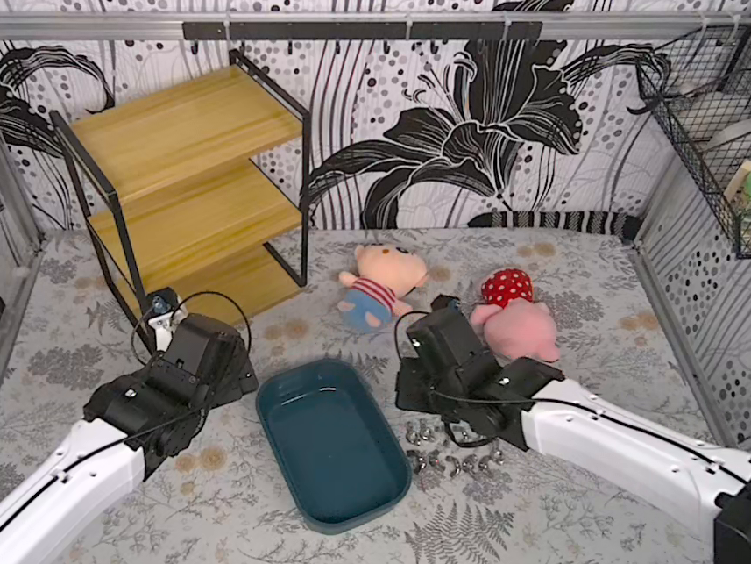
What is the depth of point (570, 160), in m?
1.159
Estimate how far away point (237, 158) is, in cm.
85.6
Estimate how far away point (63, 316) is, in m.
1.117
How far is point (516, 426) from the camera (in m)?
0.598
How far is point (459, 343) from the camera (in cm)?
66.6
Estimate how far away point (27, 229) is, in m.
1.229
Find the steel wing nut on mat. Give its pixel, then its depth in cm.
(421, 435), 96.2 cm
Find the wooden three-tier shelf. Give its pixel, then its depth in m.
(198, 185), 1.084 m
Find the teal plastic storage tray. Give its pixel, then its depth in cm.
(343, 468), 92.8 cm
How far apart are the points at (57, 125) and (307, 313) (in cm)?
50.0
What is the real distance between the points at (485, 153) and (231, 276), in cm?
51.1
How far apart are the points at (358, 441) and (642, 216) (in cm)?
73.2
